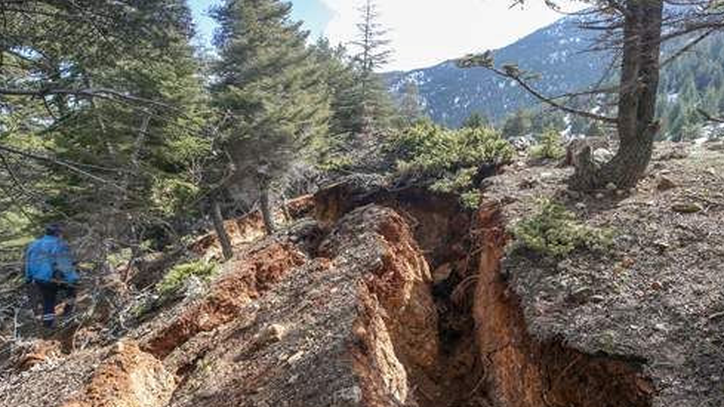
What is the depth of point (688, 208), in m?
4.625
